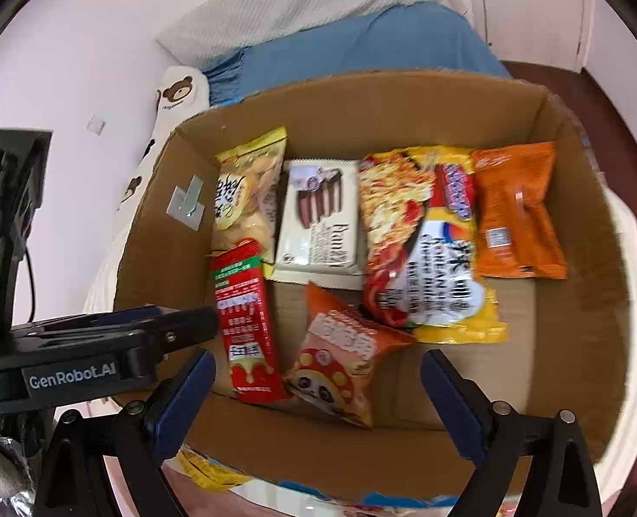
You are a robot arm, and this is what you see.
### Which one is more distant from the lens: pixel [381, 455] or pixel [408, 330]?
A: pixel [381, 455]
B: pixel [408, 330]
B

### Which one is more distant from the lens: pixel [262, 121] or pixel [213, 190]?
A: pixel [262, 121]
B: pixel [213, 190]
B

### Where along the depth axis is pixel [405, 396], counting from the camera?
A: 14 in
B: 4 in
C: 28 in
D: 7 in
D

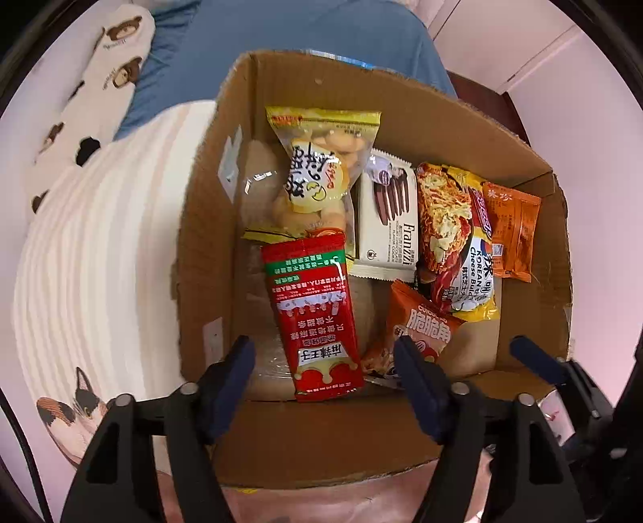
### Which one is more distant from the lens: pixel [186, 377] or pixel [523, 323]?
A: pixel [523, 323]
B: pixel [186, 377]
A

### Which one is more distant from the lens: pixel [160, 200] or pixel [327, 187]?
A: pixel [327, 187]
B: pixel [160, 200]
B

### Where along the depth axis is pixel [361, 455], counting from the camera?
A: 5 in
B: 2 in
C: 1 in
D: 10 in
A

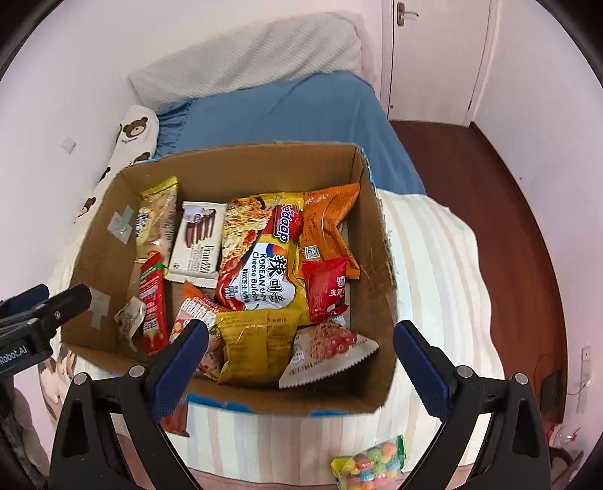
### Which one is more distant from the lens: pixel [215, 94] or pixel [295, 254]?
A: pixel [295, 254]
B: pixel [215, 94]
B

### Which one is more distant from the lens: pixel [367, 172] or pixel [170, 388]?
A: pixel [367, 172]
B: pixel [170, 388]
A

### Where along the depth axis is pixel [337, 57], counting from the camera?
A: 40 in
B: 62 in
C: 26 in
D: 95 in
A

